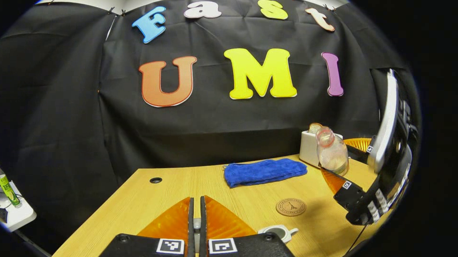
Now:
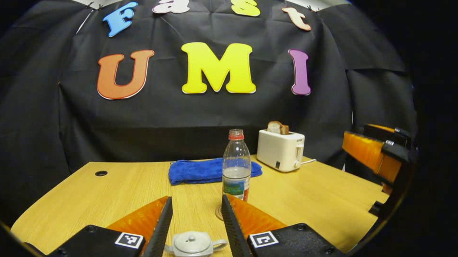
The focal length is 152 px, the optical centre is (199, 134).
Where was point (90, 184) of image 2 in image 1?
[147, 191]
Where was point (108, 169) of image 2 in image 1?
[161, 175]
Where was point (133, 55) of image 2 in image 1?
[175, 62]
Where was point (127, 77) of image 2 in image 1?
[173, 84]
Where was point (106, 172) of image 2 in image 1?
[160, 178]
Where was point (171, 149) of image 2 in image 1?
[222, 154]
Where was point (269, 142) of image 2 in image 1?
[310, 142]
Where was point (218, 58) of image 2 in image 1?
[260, 63]
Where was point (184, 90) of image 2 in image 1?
[232, 96]
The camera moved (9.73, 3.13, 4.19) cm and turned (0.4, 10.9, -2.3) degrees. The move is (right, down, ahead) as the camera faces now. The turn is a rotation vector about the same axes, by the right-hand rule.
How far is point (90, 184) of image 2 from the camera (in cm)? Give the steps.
In image 1: (147, 191)
Lens distortion: too large to triangulate
Depth ≈ 40.9 cm
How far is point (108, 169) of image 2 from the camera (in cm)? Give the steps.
In image 1: (161, 175)
Lens distortion: too large to triangulate
Depth ≈ 56.4 cm
